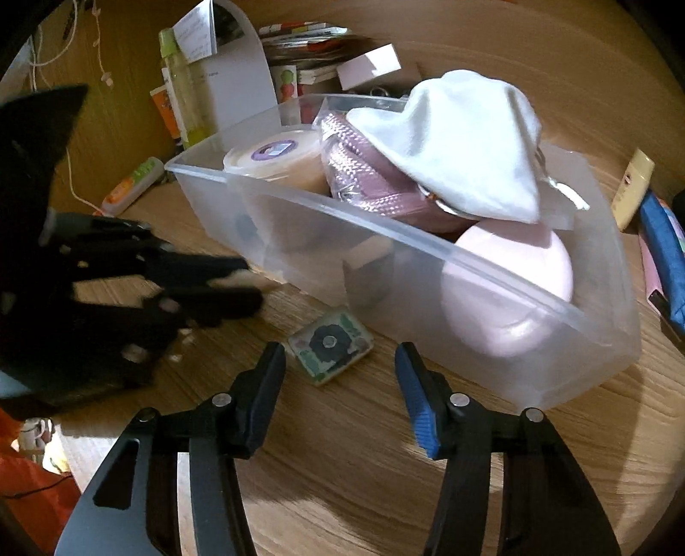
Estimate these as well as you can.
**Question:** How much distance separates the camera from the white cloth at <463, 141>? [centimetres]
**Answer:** 8.4 cm

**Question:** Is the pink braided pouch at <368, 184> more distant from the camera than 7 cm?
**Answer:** Yes

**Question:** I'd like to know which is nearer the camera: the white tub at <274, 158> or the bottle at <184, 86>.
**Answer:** The white tub

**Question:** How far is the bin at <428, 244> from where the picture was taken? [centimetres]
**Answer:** 6.8 cm

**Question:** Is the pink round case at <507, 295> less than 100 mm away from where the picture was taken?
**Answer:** Yes

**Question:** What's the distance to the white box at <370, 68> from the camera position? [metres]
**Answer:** 0.200 m

